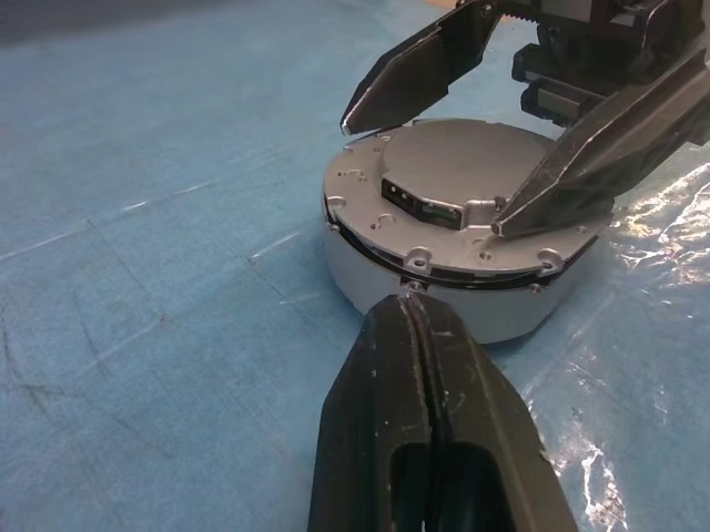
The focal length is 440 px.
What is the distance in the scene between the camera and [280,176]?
0.22 meters

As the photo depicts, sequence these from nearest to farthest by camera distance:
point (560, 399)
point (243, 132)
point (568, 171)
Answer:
point (568, 171)
point (560, 399)
point (243, 132)

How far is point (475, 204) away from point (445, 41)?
76 mm

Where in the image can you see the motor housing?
(444,295)

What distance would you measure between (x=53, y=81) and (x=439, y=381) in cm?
32.6

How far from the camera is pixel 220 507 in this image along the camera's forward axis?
0.351 ft

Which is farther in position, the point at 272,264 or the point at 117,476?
the point at 272,264

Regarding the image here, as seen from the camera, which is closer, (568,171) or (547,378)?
(568,171)

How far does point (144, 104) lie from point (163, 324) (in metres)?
0.18

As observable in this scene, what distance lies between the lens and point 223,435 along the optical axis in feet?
0.39

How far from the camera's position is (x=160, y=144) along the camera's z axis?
0.770 feet

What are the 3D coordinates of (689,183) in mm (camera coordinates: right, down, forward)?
(171, -44, 223)

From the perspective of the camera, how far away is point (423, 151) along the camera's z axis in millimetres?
144

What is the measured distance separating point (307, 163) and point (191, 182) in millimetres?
58

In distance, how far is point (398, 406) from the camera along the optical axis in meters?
0.06

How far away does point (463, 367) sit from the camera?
69 millimetres

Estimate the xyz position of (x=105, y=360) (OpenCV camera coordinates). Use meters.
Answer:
(-0.080, 0.030, 0.139)

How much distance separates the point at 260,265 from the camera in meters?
0.17
